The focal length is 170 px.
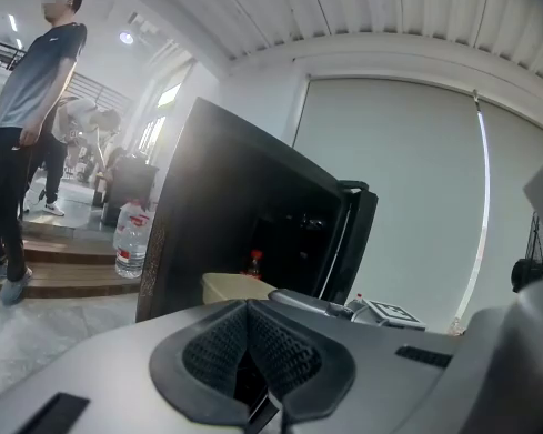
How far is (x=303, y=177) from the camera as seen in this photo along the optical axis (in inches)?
12.74

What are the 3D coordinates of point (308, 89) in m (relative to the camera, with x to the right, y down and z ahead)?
(0.498, -1.586, 1.818)

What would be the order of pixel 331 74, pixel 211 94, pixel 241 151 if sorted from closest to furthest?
pixel 241 151, pixel 331 74, pixel 211 94

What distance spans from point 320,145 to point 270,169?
1588 millimetres

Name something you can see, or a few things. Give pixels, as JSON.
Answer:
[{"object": "container", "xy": [233, 289]}, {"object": "water bottle", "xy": [130, 249]}]

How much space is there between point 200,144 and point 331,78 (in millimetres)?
2372

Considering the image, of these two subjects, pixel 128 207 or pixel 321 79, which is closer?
pixel 128 207

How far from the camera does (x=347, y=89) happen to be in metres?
1.623

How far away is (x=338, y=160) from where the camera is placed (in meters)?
1.575

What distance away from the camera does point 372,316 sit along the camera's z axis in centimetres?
14.8

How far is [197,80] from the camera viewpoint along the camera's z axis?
2.489 metres

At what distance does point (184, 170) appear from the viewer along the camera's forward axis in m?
0.195

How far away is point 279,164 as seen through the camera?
290mm

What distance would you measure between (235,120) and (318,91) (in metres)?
2.155

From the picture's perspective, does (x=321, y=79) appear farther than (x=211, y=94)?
No

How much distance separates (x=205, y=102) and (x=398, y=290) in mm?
1716

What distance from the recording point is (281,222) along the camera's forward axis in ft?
1.642

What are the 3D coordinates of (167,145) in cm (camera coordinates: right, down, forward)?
(-179.5, -127.3, 247.4)
